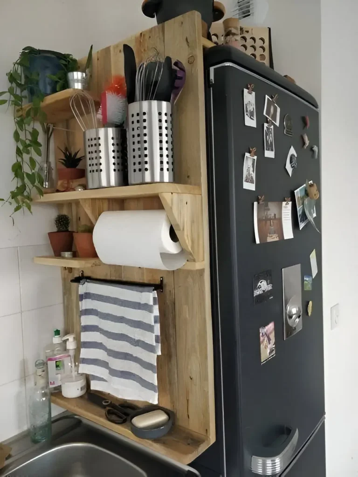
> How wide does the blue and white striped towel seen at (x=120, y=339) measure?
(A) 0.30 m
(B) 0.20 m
B
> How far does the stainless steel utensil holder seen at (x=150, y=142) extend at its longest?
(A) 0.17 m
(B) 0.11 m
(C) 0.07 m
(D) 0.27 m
A
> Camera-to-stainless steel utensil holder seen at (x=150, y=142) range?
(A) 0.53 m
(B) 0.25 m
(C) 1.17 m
C
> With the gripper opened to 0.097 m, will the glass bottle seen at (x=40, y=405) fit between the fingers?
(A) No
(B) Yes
B
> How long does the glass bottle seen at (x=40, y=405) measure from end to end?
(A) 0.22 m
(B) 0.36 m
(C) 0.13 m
A
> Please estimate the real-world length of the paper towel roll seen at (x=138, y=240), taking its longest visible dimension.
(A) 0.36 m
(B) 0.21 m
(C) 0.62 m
B
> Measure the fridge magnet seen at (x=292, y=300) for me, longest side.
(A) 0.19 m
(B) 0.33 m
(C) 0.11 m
A
